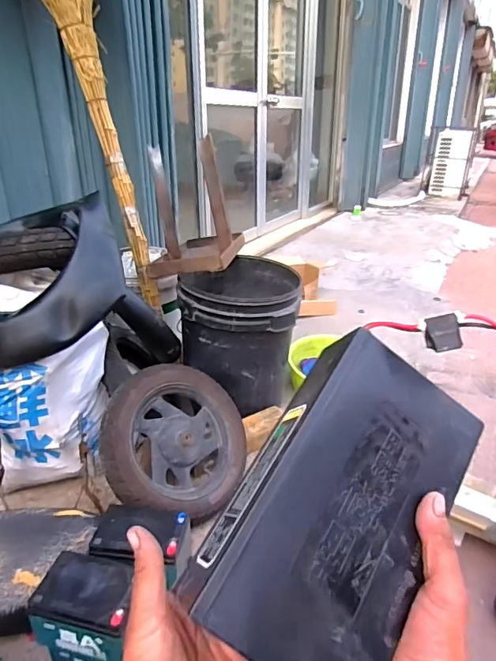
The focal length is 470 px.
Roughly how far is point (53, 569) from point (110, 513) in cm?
12.5

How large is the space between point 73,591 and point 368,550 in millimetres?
558

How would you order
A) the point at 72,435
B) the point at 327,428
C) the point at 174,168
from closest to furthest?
the point at 327,428
the point at 72,435
the point at 174,168

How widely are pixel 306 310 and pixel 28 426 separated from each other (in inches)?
54.88

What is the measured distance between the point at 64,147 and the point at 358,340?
4.682ft

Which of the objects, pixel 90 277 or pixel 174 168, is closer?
pixel 90 277

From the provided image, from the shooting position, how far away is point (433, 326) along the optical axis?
376mm

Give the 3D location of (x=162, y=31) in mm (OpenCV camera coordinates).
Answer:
(-300, -1045, 1636)

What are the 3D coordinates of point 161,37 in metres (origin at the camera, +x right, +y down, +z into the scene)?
(-0.301, -1.023, 1.632)

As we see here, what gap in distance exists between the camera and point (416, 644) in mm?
314

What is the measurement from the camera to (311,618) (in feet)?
1.018

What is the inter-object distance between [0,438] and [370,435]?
0.926 meters

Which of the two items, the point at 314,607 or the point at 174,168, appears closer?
the point at 314,607

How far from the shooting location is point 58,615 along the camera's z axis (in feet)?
2.255

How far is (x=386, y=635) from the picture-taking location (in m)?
0.321

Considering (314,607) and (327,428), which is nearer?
(314,607)

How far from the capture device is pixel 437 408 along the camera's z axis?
1.278 ft

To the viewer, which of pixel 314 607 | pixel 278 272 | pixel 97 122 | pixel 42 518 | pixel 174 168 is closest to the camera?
pixel 314 607

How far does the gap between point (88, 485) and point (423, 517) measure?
86.7cm

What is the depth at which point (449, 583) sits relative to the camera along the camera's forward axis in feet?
1.062

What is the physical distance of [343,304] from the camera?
88.54 inches

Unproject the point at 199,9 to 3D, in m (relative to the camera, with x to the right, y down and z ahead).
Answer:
(-0.237, -1.567, 2.285)

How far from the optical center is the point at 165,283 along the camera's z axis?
1.464 metres
